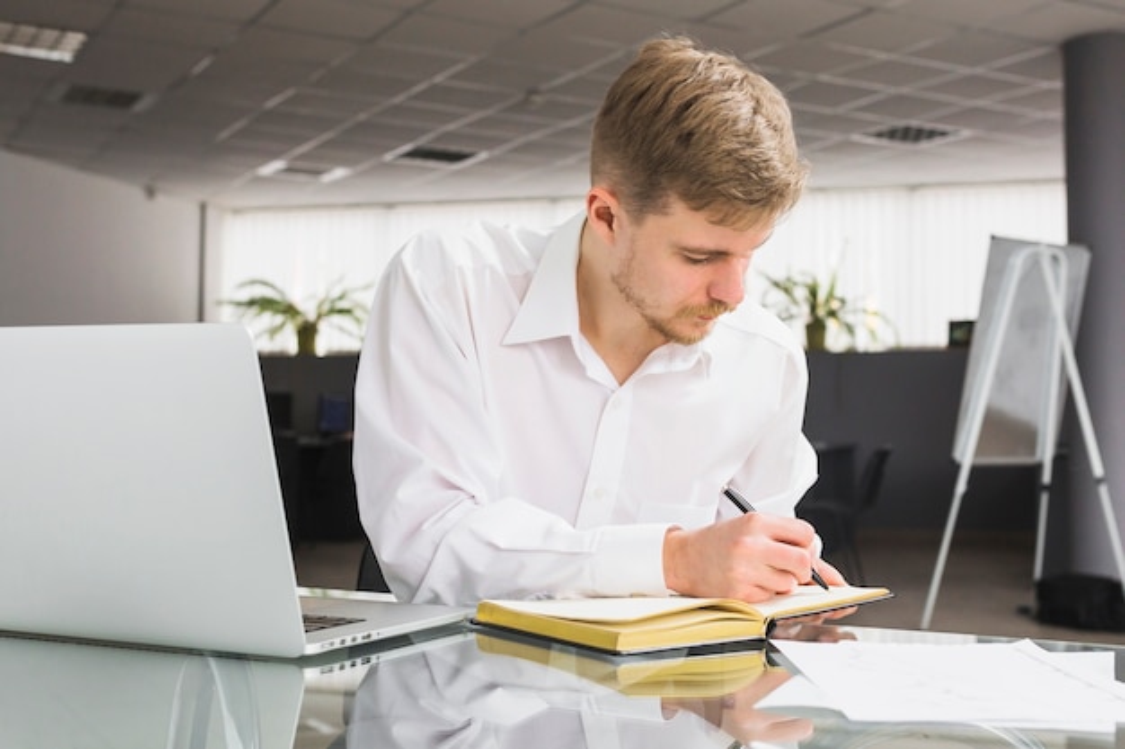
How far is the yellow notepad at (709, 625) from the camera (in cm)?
108.0
